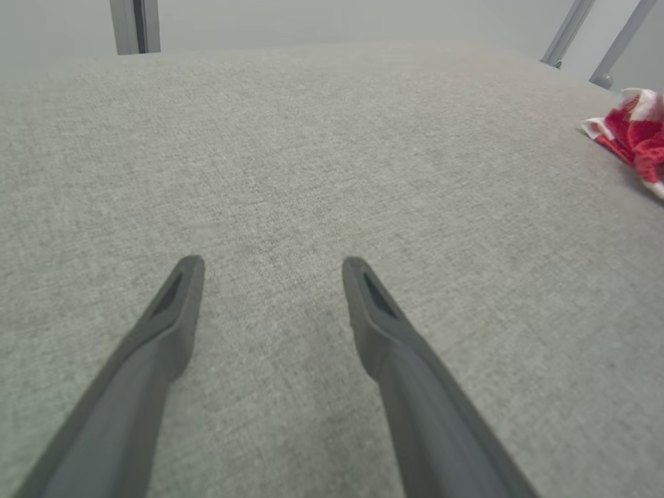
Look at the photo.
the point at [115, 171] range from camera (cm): 13.7
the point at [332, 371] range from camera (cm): 10.3
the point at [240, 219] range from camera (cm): 13.4
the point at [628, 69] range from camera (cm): 97.3
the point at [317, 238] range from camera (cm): 13.6
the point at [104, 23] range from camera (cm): 44.6
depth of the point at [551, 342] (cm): 13.2
